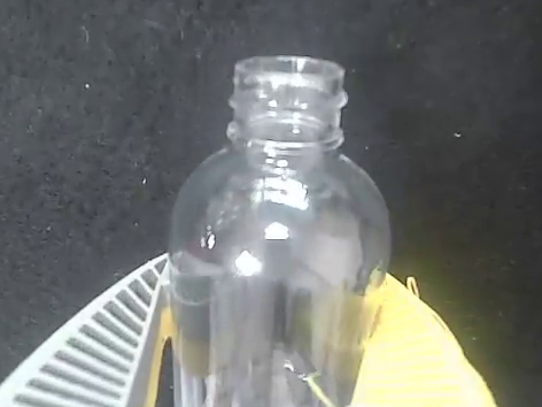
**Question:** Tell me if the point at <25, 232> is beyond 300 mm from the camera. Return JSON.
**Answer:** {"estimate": false}

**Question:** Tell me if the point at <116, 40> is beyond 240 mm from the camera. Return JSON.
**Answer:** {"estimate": false}

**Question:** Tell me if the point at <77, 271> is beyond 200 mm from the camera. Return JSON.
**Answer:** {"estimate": false}

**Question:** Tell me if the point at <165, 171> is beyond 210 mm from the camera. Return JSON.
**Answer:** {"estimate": false}

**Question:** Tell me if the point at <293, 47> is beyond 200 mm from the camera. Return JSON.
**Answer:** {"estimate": false}

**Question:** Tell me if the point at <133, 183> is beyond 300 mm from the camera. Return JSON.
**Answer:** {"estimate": false}

